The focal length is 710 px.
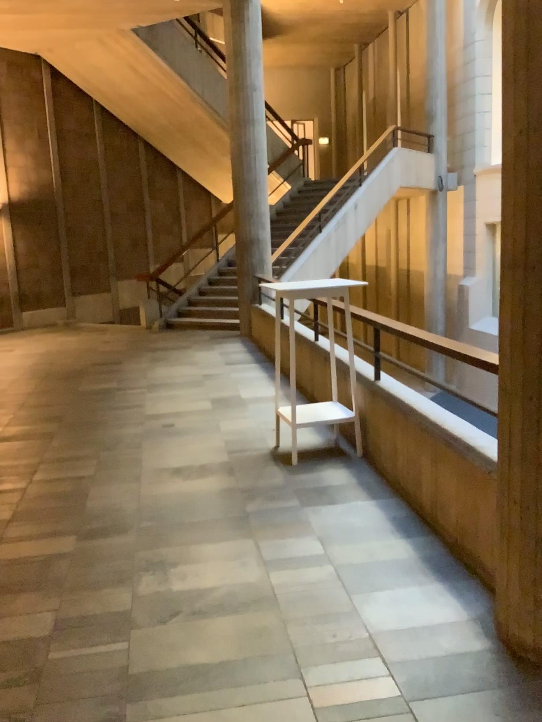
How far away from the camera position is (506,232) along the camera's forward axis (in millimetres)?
2308

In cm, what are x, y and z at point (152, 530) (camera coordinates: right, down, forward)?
(-62, 89, 371)

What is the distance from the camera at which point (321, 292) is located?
185 inches

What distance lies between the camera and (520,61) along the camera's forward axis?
2.20 metres

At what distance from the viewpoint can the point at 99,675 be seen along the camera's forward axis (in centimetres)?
250

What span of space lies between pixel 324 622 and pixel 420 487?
125cm

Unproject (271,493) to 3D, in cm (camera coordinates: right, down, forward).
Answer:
(1, 78, 415)

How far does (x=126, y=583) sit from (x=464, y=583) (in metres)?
1.47

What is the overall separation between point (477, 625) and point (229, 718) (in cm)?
103

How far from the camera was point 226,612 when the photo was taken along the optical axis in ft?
9.42

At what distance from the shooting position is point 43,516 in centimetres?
395

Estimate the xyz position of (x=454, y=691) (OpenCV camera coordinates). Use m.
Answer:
(0.60, 1.09, 2.34)

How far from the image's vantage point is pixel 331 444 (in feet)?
15.9

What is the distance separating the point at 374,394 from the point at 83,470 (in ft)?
6.50

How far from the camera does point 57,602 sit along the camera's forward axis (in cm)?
301

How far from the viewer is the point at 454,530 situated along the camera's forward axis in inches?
132
